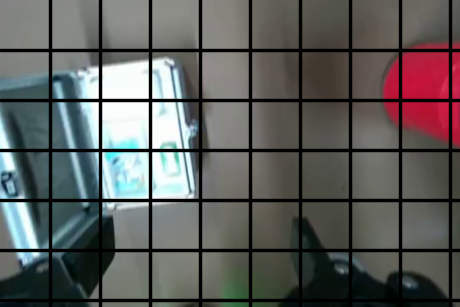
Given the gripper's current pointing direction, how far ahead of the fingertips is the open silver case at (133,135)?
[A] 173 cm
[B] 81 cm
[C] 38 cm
C
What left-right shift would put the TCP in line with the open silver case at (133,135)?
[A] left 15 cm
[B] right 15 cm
A
